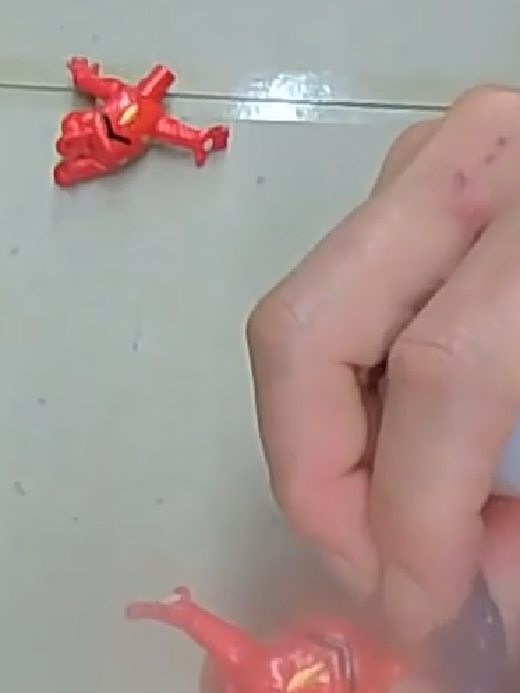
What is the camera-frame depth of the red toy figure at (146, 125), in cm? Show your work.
Edge pixels: (59, 129), (229, 129)
Real span across the line of sight ~ 4.9 cm
Apparent span = 229 - 59 = 170 px
Focal length ~ 1080 px
Distance = focal length * real span / apparent span = 1080 * 4.9 / 170 = 31.1 cm
